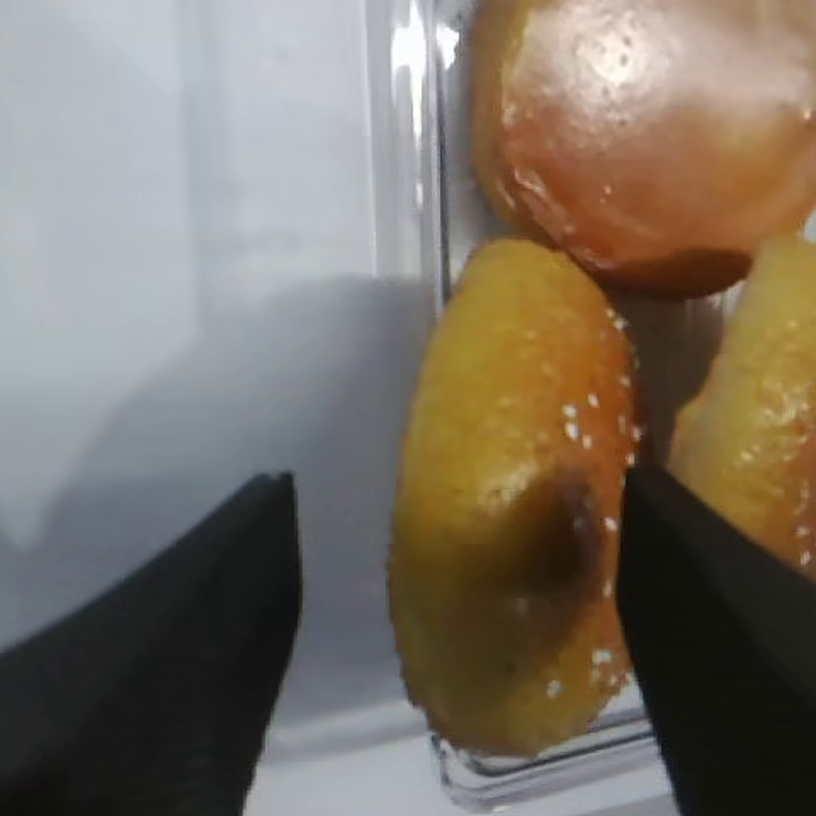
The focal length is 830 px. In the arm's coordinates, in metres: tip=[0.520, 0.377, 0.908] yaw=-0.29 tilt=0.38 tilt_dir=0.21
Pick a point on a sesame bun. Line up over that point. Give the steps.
Sesame bun: pixel (510, 493)
Spot straight below the gripper: (459, 560)
Offset right in the image ≈ 0.008 m
Offset up in the image ≈ 0.010 m
Image right, in the arm's axes = (cos(yaw), sin(yaw)) = (cos(-0.29), sin(-0.29)) = (0.958, -0.286)
Image up, in the arm's axes = (-sin(yaw), cos(yaw)) = (0.286, 0.958)
Move = offset right · image right + offset up · image up = 0.008 · (0.958, -0.286) + 0.010 · (0.286, 0.958) = (0.011, 0.007) m
Target = tip + move = (0.520, 0.377) + (0.011, 0.007) = (0.531, 0.384) m
Length of the move = √(0.011² + 0.007²) = 0.013 m
Already lined up (within 0.02 m)? 0.013 < 0.02, so yes
